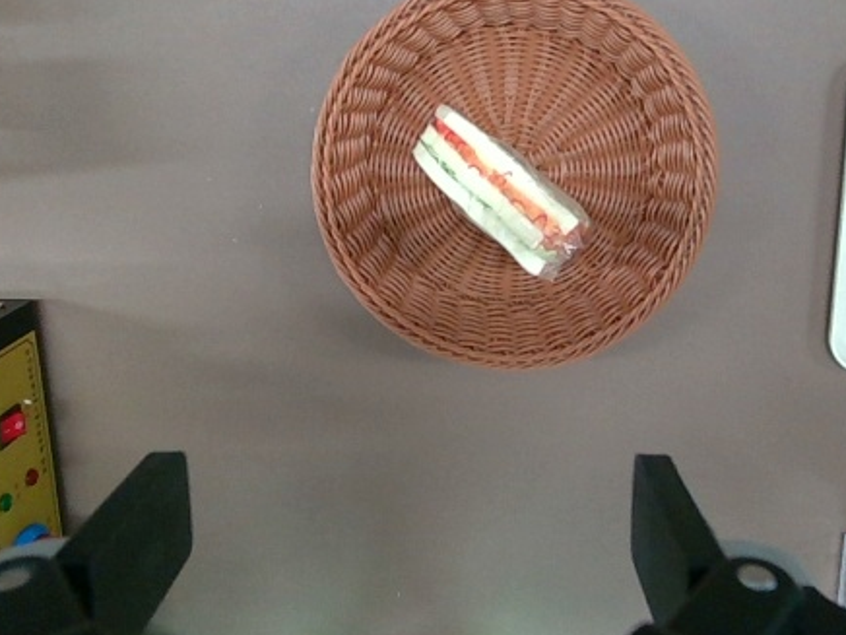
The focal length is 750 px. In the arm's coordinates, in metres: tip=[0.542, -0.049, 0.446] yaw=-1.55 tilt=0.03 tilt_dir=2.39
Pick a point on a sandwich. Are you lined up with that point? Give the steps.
Sandwich: at (503, 193)
Where the gripper would land: (464, 200)
Error right in the image ~ 0.026 m
Error up in the image ~ 0.006 m
Image right, in the arm's axes = (cos(yaw), sin(yaw)) = (cos(-1.55), sin(-1.55)) = (0.021, -1.000)
Image up, in the arm's axes = (-sin(yaw), cos(yaw)) = (1.000, 0.021)
Move = error right * image right + error up * image up = 0.026 * (0.021, -1.000) + 0.006 * (1.000, 0.021) = (0.007, -0.026) m
Goal = tip + move = (0.542, -0.049) + (0.007, -0.026) = (0.549, -0.075) m
Length of the move = sqrt(0.007**2 + (-0.026)**2) = 0.027 m
Lined up (within 0.02 m)? 0.027 >= 0.02, so no
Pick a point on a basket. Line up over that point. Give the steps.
Basket: at (410, 282)
Where the gripper would land: (464, 200)
Error right in the image ~ -0.047 m
Error up in the image ~ -0.076 m
Image right, in the arm's axes = (cos(yaw), sin(yaw)) = (cos(-1.55), sin(-1.55)) = (0.021, -1.000)
Image up, in the arm's axes = (-sin(yaw), cos(yaw)) = (1.000, 0.021)
Move = error right * image right + error up * image up = -0.047 * (0.021, -1.000) + (-0.076) * (1.000, 0.021) = (-0.077, 0.045) m
Goal = tip + move = (0.542, -0.049) + (-0.077, 0.045) = (0.465, -0.004) m
Length of the move = sqrt((-0.077)**2 + 0.045**2) = 0.089 m
Already lined up (within 0.02 m)? 0.089 >= 0.02, so no
